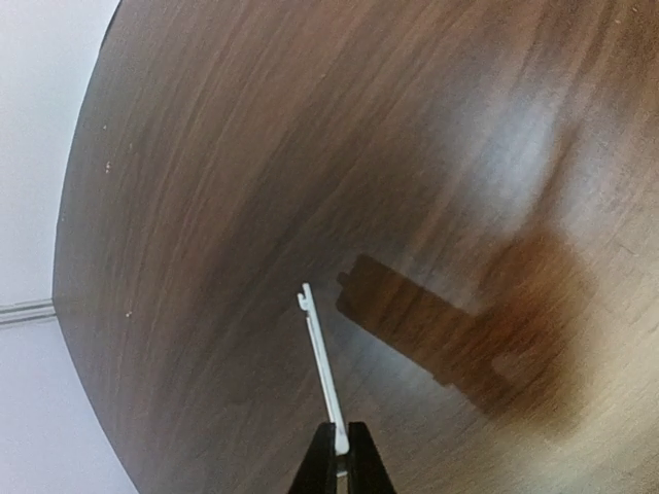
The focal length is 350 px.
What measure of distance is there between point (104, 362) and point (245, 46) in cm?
35.4

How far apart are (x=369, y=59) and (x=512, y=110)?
6.2cm

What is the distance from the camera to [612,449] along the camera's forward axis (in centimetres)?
8.4

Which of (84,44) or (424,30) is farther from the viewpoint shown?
(84,44)

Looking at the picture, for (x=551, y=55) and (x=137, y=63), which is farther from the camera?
(x=137, y=63)

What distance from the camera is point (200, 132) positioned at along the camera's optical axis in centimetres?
18.7

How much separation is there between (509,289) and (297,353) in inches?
3.83

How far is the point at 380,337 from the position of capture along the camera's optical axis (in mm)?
133

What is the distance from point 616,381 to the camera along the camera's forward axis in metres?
0.09

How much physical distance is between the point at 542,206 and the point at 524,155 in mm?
17

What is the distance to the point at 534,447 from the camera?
100 millimetres

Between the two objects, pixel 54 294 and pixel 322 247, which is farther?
pixel 54 294

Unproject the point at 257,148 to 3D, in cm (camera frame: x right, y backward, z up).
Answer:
(-3.9, -16.1, 5.3)

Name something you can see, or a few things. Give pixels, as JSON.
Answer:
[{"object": "thin white cover plate", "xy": [320, 360]}]

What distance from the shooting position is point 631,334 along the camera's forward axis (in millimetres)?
82

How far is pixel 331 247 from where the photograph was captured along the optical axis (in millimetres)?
142

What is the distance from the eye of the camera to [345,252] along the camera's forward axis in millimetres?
139

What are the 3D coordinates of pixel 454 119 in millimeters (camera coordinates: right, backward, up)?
(41, -111, 48)
